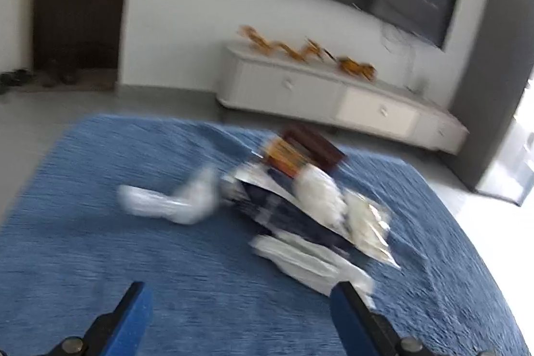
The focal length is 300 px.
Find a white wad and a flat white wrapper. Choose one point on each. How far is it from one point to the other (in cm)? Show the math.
White wad: at (321, 193), depth ≈ 28.2 cm
Flat white wrapper: at (309, 263), depth ≈ 25.7 cm
Offset in the image plane ≈ 6.6 cm
Depth offset = 28.2 - 25.7 = 2.5 cm
Distance = sqrt(offset in the image plane^2 + depth offset^2) = sqrt(6.6^2 + 2.5^2) = 7.1 cm
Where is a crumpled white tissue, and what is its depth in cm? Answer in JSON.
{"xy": [174, 202], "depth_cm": 26.1}
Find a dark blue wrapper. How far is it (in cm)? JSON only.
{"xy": [280, 210], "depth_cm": 28.1}
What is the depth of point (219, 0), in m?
1.307
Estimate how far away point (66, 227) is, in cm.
24.5
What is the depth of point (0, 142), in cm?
110.7
